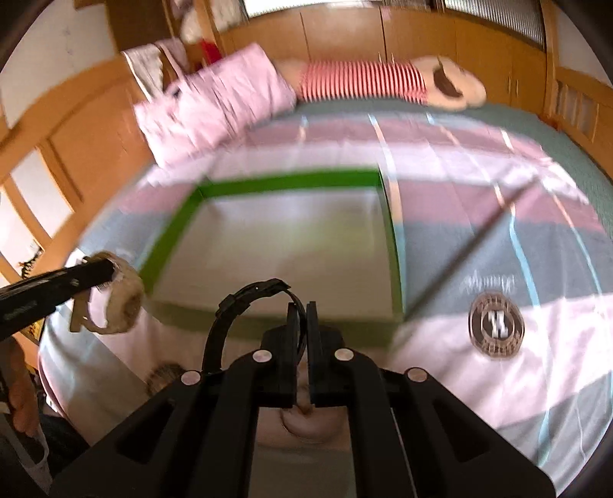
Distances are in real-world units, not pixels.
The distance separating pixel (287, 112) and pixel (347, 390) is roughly 0.884 meters.
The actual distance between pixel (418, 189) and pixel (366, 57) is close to 0.986 meters.
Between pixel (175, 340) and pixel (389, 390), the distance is 0.259 meters.
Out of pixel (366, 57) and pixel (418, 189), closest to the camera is pixel (418, 189).
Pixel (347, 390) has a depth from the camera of 0.066 meters.
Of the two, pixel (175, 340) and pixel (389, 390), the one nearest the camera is pixel (389, 390).
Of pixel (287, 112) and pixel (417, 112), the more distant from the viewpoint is pixel (287, 112).
